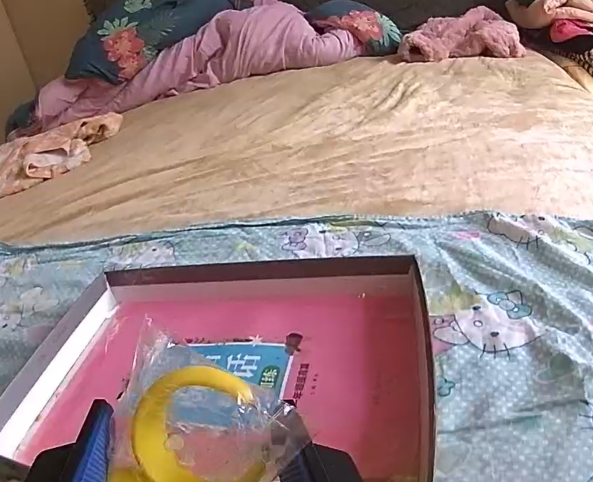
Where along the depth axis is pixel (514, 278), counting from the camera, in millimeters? 363 mm.
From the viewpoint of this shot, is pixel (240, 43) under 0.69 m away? No
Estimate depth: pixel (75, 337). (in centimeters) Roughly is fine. Roughly 36 cm.
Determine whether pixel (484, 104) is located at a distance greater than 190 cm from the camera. No
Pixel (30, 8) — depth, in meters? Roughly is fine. Close to 2.23 m.
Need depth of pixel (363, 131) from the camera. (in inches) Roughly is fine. It's roughly 30 in from the lens.
